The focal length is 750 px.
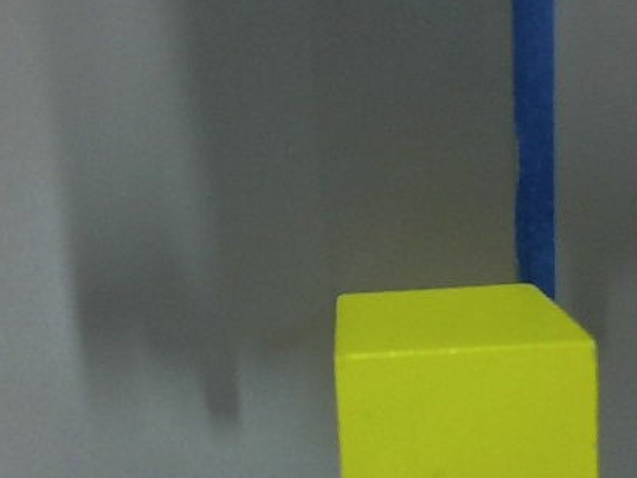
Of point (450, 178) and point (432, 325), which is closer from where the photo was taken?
point (432, 325)

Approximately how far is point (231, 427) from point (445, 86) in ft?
0.332

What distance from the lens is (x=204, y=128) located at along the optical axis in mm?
182

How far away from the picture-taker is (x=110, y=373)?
0.192 meters

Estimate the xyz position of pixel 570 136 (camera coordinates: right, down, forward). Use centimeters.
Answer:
(6.2, -2.5, 17.9)

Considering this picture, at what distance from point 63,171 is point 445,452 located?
0.111 m

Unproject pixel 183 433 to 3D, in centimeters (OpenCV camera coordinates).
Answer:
(-3.4, 5.0, 19.4)

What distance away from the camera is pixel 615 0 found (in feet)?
0.572

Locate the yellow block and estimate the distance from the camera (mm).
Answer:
(470, 448), 141 mm

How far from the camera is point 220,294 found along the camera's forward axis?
18.8cm

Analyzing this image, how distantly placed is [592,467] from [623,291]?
0.059 m

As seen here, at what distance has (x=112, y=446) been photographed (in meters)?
0.195

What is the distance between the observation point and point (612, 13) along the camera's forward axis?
0.175m

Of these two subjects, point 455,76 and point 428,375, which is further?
point 455,76

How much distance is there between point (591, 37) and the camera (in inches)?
6.92

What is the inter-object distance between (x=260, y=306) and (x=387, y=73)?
65 mm

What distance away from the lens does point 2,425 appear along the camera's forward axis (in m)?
0.195
